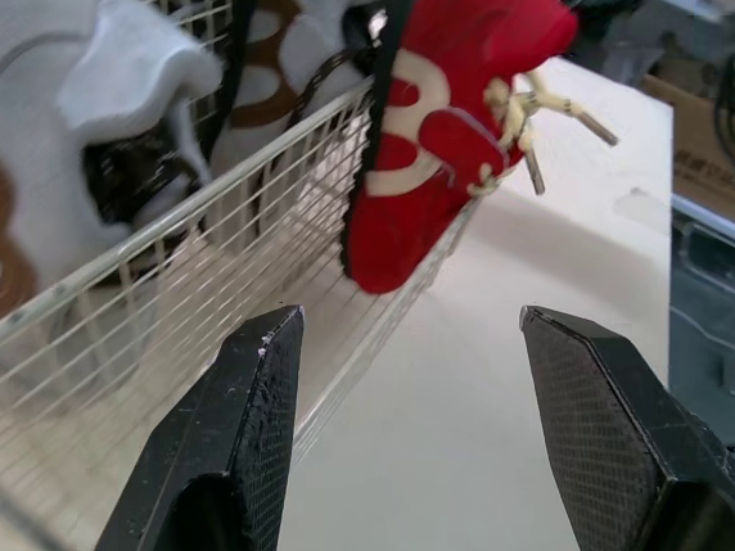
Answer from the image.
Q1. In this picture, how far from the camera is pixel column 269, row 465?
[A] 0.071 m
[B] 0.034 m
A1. A

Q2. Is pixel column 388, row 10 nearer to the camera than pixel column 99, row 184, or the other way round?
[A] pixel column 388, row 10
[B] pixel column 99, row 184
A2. B

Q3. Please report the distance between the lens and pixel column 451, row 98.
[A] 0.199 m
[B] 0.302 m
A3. A

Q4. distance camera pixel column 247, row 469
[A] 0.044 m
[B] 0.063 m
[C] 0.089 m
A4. B

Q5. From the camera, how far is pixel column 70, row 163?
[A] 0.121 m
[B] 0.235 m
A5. A

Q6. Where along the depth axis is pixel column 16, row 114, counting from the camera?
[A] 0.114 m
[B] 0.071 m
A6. A

